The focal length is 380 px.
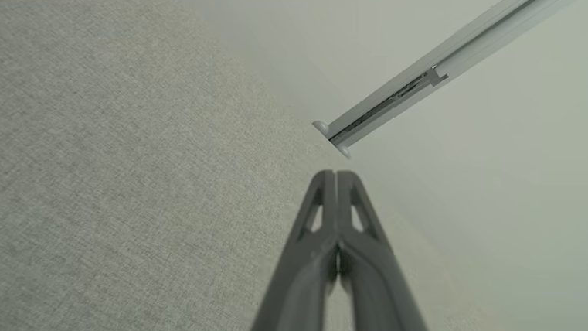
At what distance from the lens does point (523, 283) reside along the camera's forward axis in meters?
0.987

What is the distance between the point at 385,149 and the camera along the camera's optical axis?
0.831 m

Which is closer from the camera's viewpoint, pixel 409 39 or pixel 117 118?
pixel 117 118

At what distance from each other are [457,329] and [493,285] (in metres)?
0.688

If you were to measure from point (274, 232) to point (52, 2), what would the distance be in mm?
213

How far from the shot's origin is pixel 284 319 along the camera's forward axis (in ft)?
0.207

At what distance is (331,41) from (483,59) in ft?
0.974

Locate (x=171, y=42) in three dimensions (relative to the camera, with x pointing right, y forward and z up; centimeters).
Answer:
(-10.4, 33.5, 10.6)

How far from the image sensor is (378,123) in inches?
31.70

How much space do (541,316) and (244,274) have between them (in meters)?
1.185

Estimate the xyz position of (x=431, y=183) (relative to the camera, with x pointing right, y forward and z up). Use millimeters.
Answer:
(325, 859, -44)

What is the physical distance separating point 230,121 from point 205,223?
0.364 feet

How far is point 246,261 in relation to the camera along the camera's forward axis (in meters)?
0.253

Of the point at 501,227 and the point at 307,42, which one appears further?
the point at 501,227

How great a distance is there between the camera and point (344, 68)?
74.9cm

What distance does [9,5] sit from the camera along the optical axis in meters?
0.233

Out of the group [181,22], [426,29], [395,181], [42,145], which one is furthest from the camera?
[395,181]

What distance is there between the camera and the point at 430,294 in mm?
437

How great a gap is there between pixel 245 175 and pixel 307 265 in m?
0.231

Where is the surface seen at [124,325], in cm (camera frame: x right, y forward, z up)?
(-7.7, 18.5, -7.3)

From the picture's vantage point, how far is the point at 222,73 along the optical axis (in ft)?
1.212

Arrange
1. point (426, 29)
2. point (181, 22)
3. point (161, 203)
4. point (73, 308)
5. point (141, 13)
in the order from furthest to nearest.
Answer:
point (426, 29) → point (181, 22) → point (141, 13) → point (161, 203) → point (73, 308)

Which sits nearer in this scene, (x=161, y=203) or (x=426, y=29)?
(x=161, y=203)
